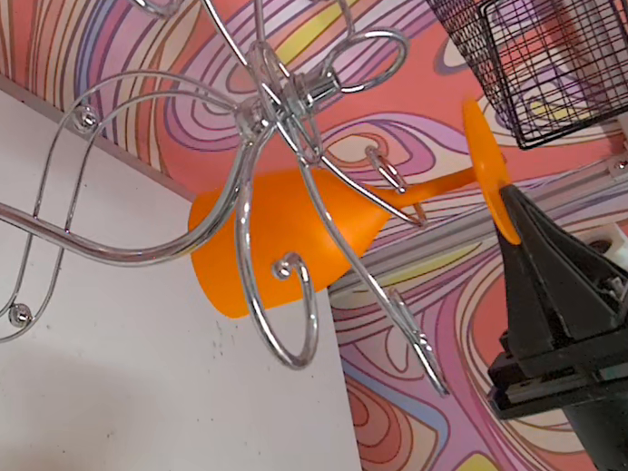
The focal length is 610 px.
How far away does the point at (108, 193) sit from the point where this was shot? approx. 64.7 cm
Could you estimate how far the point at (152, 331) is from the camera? approx. 63.1 cm
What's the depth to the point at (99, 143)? approx. 67.0 cm
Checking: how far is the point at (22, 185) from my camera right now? approx. 53.8 cm
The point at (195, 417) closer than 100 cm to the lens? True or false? true
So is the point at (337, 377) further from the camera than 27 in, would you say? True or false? true
